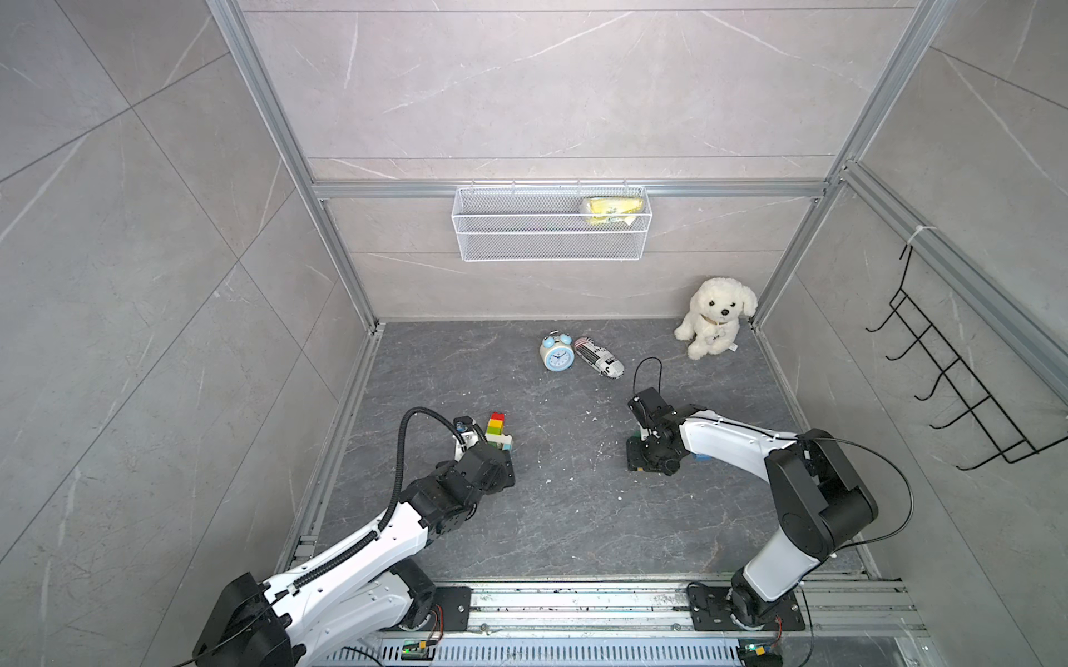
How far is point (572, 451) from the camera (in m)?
0.96
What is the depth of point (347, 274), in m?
1.10
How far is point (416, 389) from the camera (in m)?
1.08
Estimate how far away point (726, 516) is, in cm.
86.4
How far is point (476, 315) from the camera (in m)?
1.27
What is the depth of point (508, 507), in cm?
87.6
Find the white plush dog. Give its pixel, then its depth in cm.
(710, 322), 106.0 cm
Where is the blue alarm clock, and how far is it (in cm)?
(557, 352), 106.5 cm
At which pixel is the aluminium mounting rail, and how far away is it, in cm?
(638, 610), 76.2 cm
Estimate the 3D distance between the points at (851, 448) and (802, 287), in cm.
42.1
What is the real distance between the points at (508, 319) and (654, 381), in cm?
46.9
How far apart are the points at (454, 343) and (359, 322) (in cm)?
30.8
